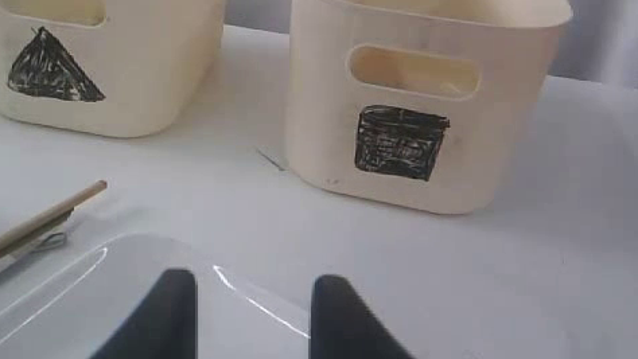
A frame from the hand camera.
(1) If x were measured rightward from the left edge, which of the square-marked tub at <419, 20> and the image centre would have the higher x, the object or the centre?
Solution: The object.
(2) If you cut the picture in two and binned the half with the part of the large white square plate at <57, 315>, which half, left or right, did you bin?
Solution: Left.
